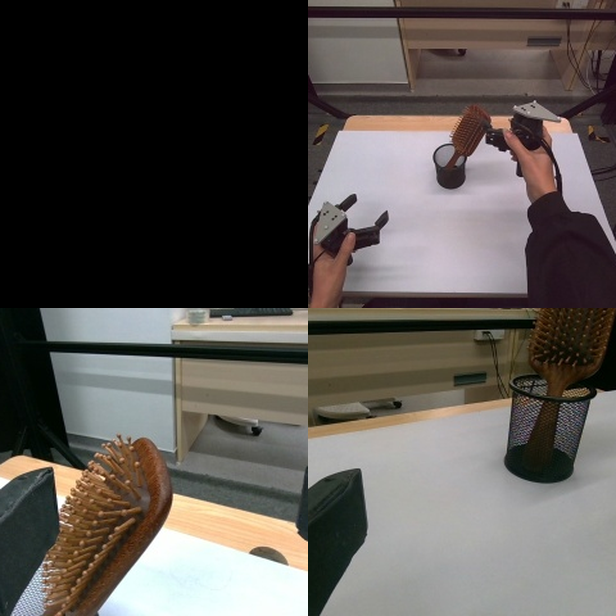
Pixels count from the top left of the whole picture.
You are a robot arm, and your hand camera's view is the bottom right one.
Estimate the distance between the camera and the cup at 547,429. (Unit: metres) Format: JSON
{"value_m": 0.277}

Looking at this photo, what's the depth of the spot at pixel 513,522 in metres? Format: JSON
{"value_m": 0.250}

Is the spot at pixel 353,589 at a shallower depth than the spot at pixel 370,350? Format: JSON
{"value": true}

Kindly provide the distance between the spot at pixel 370,350 and the cup at 547,429. (Unit: metres) Format: JSON
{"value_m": 1.257}

